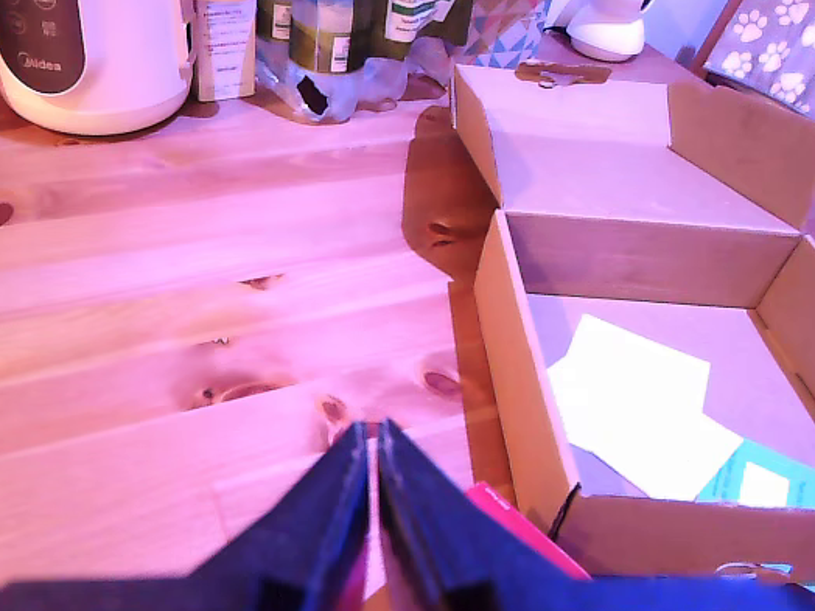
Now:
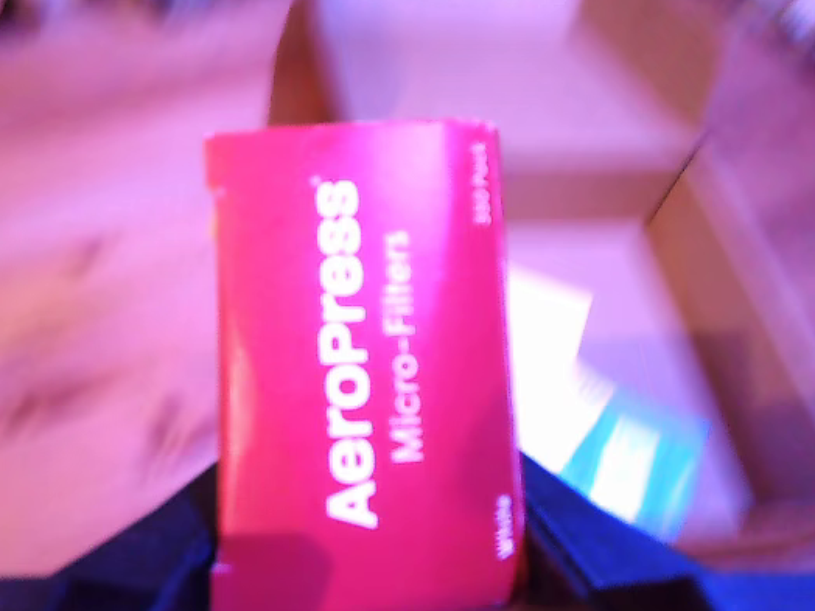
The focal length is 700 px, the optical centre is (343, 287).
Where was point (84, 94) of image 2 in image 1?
[250, 166]
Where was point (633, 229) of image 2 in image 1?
[742, 311]
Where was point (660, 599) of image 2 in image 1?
on the gripper
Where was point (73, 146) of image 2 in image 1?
[242, 203]
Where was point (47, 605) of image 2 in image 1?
on the gripper
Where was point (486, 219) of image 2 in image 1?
moved
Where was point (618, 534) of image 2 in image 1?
on the gripper
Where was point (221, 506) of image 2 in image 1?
on the gripper
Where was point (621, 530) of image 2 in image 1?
on the gripper
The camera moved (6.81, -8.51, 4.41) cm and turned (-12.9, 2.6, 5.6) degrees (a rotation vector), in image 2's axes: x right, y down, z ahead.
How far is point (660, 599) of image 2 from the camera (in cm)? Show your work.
In image 1: it moves with the camera, so can't triangulate
Estimated depth ≈ 5.9 cm
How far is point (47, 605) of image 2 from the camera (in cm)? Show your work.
In image 1: it moves with the camera, so can't triangulate
Estimated depth ≈ 5.5 cm
